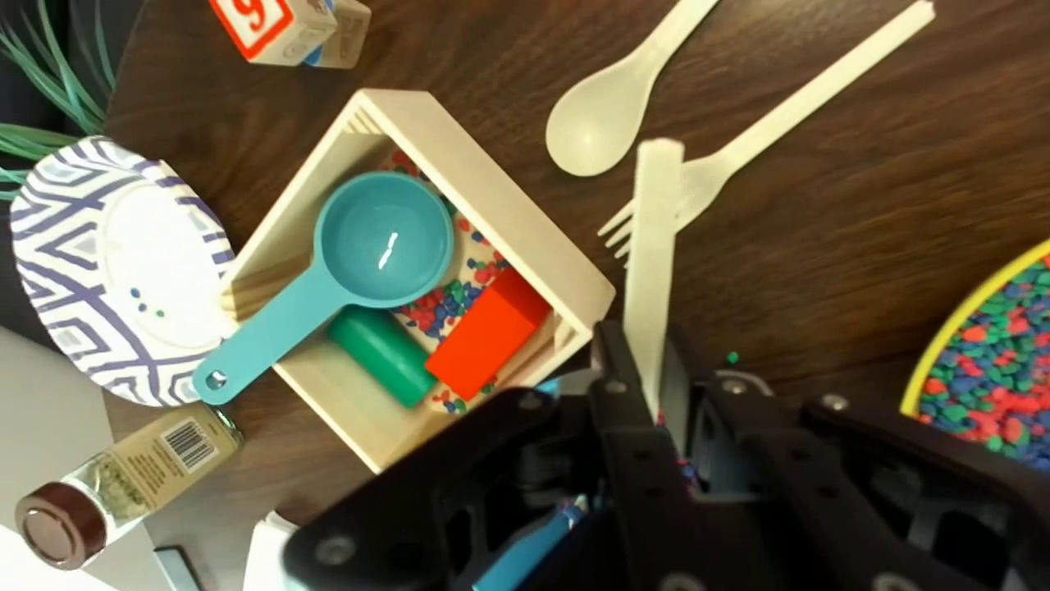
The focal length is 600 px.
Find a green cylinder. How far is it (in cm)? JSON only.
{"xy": [381, 355], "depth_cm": 30.5}
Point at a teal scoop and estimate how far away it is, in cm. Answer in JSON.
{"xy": [385, 222], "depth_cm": 28.1}
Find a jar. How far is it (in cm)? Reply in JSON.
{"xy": [148, 476], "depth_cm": 32.4}
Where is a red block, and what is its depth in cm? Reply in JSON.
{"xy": [488, 332], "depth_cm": 27.3}
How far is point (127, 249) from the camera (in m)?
0.36
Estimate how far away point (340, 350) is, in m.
0.32
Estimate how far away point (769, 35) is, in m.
0.24
